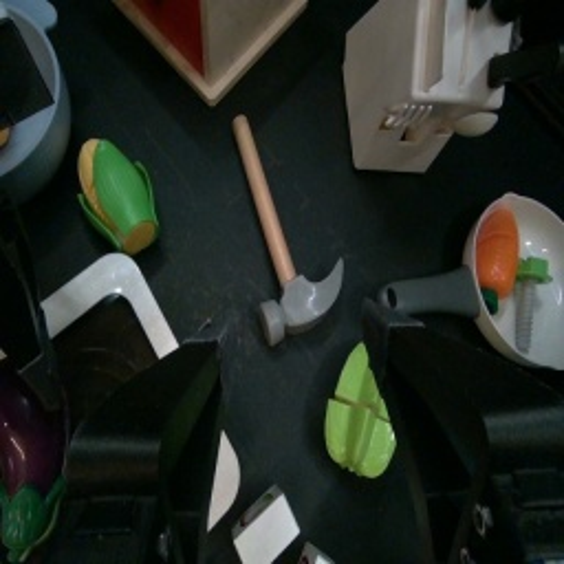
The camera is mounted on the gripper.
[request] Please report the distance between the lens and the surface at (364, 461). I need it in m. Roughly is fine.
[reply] Roughly 0.26 m from the viewpoint.
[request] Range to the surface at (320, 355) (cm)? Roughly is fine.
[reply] Roughly 31 cm.
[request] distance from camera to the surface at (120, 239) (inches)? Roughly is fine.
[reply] Depth: 11 in.
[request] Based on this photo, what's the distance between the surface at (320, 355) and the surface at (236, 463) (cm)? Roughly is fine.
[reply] Roughly 10 cm in a straight line.
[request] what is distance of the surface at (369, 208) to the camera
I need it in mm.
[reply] 353 mm or so.
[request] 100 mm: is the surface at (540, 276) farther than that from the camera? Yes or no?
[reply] Yes.
